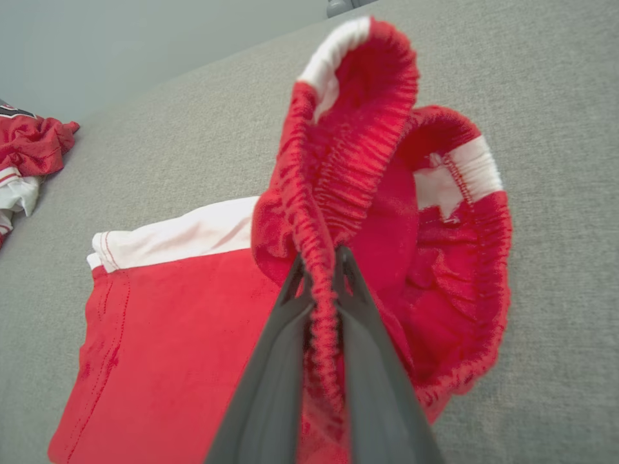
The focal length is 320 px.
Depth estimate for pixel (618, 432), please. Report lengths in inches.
4.1
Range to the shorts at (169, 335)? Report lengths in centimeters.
19.6
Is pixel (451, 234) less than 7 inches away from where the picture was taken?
Yes.
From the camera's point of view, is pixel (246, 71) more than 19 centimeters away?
Yes.
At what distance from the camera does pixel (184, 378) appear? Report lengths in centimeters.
17.9
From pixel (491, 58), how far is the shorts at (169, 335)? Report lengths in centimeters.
26.0
